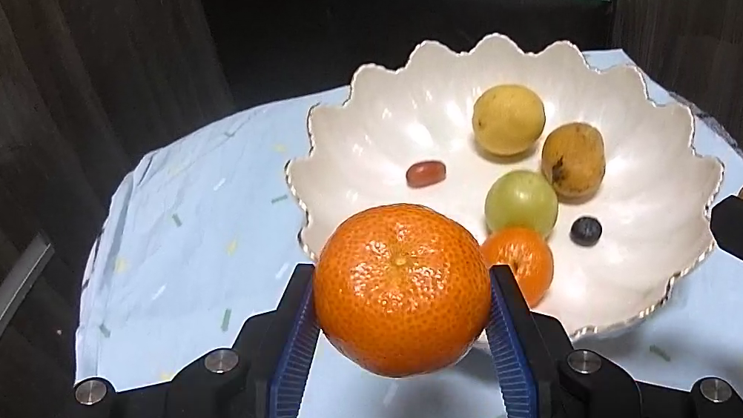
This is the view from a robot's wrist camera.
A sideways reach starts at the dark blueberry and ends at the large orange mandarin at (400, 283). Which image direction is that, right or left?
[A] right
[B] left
B
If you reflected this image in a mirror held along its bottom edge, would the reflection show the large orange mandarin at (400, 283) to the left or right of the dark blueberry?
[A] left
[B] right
A
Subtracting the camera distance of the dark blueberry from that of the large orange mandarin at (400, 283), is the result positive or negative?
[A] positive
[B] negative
B
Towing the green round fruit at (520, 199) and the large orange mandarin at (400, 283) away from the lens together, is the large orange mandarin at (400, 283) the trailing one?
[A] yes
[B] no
A
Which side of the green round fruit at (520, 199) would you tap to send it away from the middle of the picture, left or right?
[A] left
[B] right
A
